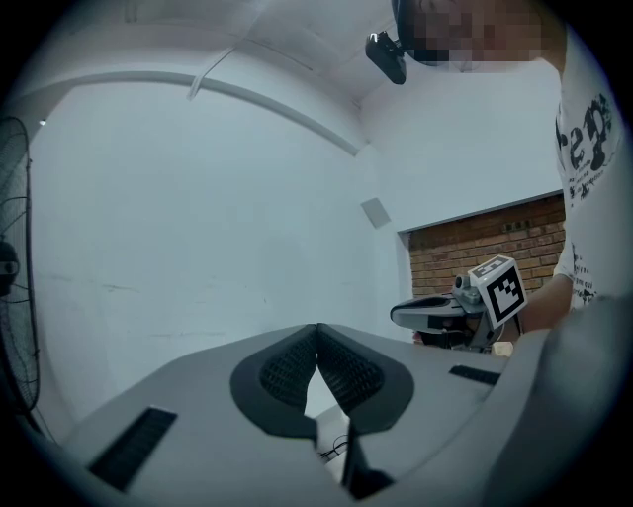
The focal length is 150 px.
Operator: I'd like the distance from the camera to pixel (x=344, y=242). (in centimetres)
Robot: Its depth is about 94.1 centimetres.
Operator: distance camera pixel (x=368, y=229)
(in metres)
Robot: Close to 1.141 metres.
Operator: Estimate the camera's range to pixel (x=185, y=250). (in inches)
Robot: The depth is 17.4 inches.
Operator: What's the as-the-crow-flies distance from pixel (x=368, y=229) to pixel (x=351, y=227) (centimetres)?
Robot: They're about 21.3 centimetres apart.
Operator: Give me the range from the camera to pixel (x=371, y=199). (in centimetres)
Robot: It's 106.0 centimetres away.
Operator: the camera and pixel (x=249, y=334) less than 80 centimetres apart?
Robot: Yes.
